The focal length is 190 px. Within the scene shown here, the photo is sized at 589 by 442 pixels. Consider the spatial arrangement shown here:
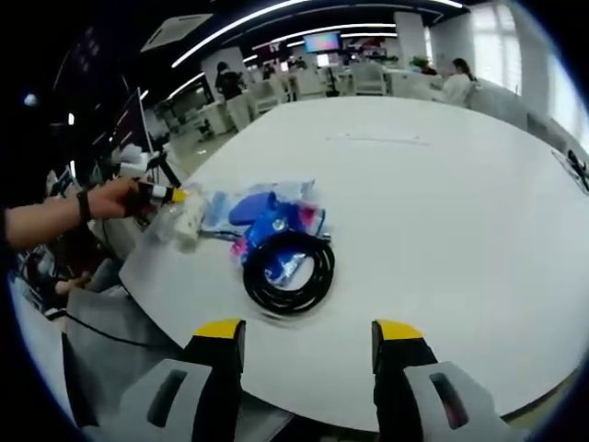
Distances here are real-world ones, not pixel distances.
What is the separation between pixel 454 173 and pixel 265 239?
0.397 m

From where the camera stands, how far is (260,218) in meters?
0.313

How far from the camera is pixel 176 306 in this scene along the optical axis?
0.254 m

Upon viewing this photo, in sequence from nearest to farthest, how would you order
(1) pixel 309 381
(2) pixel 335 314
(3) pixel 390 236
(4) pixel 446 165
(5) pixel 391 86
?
(1) pixel 309 381 → (2) pixel 335 314 → (3) pixel 390 236 → (4) pixel 446 165 → (5) pixel 391 86

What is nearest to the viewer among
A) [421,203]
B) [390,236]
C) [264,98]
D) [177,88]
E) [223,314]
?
[223,314]

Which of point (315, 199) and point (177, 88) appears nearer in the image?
point (315, 199)

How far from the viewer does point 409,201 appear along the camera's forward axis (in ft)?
0.953

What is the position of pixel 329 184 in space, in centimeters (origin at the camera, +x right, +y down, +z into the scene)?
(4.8, -8.5, 36.3)

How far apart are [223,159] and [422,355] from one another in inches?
27.04

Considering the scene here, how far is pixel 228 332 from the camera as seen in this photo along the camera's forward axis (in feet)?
0.284

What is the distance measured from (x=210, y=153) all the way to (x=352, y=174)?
10.392 feet

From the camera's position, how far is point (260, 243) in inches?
10.16

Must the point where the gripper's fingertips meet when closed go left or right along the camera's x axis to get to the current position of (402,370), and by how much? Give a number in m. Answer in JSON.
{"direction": "right", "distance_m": 0.027}

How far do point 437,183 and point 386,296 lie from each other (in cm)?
24.9

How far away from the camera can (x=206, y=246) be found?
32.9 cm

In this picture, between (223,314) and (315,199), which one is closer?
(223,314)

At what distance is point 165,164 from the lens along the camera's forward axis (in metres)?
0.603

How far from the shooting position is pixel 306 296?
0.215 metres

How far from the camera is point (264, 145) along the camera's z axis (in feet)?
1.894

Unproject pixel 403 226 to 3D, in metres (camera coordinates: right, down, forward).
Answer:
(0.147, -0.003, 0.261)

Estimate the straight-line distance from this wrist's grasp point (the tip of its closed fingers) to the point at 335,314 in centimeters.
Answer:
9.2

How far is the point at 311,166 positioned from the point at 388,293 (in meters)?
0.318

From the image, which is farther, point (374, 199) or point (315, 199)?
point (315, 199)

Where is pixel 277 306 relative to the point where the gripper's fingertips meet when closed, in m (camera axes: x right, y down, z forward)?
(-0.042, 0.033, 0.081)

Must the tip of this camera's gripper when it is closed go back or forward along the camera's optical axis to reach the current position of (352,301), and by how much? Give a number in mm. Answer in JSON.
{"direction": "forward", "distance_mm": 84}

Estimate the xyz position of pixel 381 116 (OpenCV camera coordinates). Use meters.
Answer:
(0.276, -0.402, 0.569)

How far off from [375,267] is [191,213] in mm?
324
